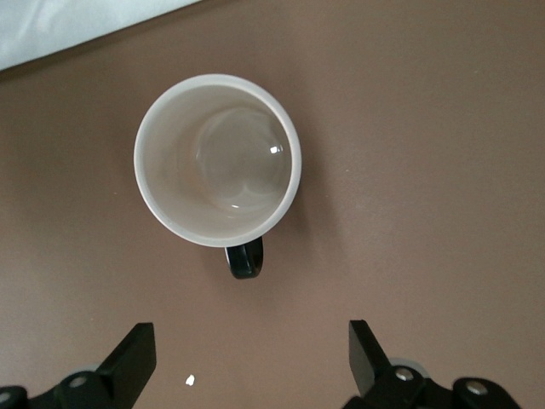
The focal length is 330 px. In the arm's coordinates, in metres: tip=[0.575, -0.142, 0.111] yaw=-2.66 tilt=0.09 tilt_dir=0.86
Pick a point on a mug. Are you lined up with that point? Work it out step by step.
Mug: at (217, 161)
Going straight down, the gripper lands at: (272, 256)
Offset right in the image ≈ -0.044 m
Offset up in the image ≈ 0.080 m
Image right, in the arm's axes = (cos(yaw), sin(yaw)) = (cos(-2.66), sin(-2.66)) = (-0.886, -0.463)
Image up, in the arm's axes = (-sin(yaw), cos(yaw)) = (0.463, -0.886)
Move = offset right * image right + offset up * image up = -0.044 * (-0.886, -0.463) + 0.080 * (0.463, -0.886) = (0.076, -0.051) m
Target = tip + move = (0.575, -0.142) + (0.076, -0.051) = (0.651, -0.193) m
Length of the move = sqrt(0.076^2 + (-0.051)^2) = 0.092 m
Lined up (within 0.02 m)? 0.092 >= 0.02, so no
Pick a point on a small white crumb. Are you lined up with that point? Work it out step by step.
Small white crumb: at (192, 380)
Going straight down, the gripper lands at: (272, 256)
Offset right in the image ≈ -0.075 m
Offset up in the image ≈ -0.119 m
Image right, in the arm's axes = (cos(yaw), sin(yaw)) = (cos(-2.66), sin(-2.66)) = (-0.886, -0.463)
Image up, in the arm's axes = (-sin(yaw), cos(yaw)) = (0.463, -0.886)
Move = offset right * image right + offset up * image up = -0.075 * (-0.886, -0.463) + (-0.119) * (0.463, -0.886) = (0.011, 0.140) m
Target = tip + move = (0.575, -0.142) + (0.011, 0.140) = (0.586, -0.002) m
Length of the move = sqrt(0.011^2 + 0.140^2) = 0.140 m
Lined up (within 0.02 m)? 0.140 >= 0.02, so no
